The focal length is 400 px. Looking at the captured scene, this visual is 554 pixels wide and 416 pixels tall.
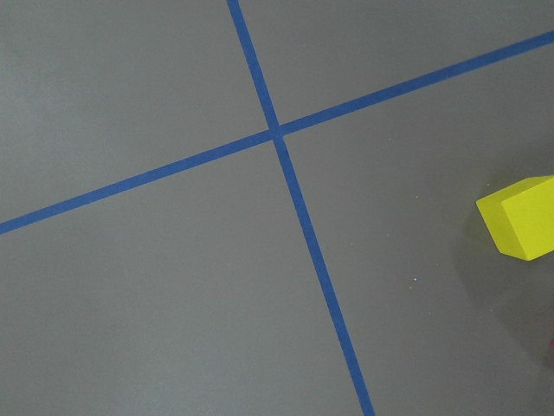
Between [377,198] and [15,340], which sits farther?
[15,340]

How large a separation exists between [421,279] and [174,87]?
28.6cm

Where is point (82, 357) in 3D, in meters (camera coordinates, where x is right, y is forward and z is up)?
(-0.186, 0.383, -0.141)

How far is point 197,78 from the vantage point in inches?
14.67

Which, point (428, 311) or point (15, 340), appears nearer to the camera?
point (428, 311)

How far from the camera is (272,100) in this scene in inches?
14.51

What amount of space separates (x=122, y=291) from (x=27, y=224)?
113 mm

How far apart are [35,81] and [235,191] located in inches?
8.68

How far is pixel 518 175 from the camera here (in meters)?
0.354

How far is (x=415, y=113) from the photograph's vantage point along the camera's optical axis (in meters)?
0.360

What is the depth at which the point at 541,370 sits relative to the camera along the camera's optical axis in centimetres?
35.6

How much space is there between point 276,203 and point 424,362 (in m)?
0.197

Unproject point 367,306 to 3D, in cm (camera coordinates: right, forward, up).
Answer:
(8.2, 36.5, -8.8)

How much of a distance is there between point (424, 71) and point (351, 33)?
0.074 m

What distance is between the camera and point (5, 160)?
1.270 feet

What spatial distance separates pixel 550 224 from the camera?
307 mm

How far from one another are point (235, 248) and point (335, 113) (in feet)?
0.505

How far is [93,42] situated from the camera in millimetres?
379

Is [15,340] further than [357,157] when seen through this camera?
Yes

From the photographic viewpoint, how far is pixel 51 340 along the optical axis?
15.17 inches

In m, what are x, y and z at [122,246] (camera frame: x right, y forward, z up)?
(-0.146, 0.380, -0.035)
